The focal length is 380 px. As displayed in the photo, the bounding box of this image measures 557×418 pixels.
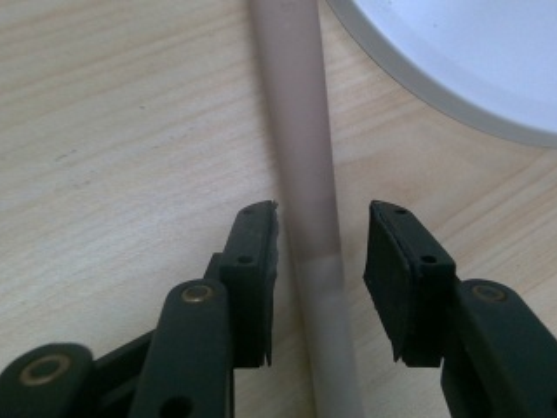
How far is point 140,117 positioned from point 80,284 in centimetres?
5.7

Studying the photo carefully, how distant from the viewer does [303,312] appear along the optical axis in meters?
0.120

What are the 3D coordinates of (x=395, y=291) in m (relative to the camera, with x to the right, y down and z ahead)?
(0.025, 0.018, 0.080)

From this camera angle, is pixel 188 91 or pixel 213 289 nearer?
pixel 213 289

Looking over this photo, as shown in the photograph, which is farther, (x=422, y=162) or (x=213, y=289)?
(x=422, y=162)

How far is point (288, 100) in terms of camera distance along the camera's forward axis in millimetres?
124

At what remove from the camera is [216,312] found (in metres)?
0.065

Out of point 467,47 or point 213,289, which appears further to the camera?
point 467,47

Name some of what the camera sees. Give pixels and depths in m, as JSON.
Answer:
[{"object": "handle", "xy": [308, 175], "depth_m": 0.105}]

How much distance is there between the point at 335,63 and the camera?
0.451 ft

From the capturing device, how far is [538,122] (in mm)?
132

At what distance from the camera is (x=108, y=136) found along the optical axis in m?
0.124

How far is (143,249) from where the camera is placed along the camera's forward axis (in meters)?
0.121

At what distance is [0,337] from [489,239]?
16.4cm

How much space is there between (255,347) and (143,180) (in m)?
0.073

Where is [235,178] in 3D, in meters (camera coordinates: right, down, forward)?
(-0.014, -0.010, 0.128)

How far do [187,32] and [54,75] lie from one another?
1.80 inches

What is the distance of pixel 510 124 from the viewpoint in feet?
0.437
